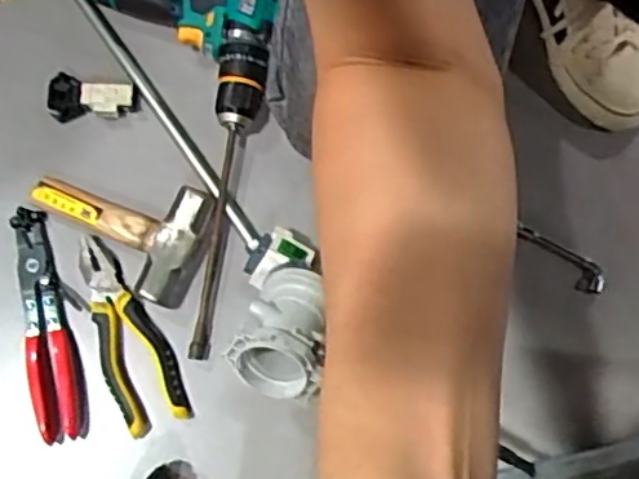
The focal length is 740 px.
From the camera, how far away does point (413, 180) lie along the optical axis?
28.3cm

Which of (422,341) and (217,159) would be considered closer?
(422,341)

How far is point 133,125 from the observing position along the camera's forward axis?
29.39 inches

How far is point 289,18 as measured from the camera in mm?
427

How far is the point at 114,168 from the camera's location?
72.0cm

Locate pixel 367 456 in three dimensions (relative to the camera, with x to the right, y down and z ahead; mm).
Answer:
(13, 60, 206)

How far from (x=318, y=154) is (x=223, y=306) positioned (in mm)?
410

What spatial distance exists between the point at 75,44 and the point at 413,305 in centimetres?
61.0

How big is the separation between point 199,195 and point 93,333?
0.534ft

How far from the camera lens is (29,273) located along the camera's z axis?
692 millimetres

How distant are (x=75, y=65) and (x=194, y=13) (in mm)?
134

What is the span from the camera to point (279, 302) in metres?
0.629

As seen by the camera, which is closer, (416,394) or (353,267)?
(416,394)

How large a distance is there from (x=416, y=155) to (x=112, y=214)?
46.7cm

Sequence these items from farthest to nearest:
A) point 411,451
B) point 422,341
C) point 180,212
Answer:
point 180,212, point 422,341, point 411,451

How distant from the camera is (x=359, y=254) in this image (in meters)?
0.265

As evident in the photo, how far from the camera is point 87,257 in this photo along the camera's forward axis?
0.694m

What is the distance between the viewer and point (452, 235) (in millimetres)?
273

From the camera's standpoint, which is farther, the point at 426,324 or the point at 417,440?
the point at 426,324

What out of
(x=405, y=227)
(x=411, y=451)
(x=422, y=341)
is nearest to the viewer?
(x=411, y=451)

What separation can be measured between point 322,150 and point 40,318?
0.463 m

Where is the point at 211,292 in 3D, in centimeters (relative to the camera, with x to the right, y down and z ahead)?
(-10.4, 5.1, 70.6)

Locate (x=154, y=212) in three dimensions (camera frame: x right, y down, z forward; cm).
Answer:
(-15.8, -2.6, 70.2)
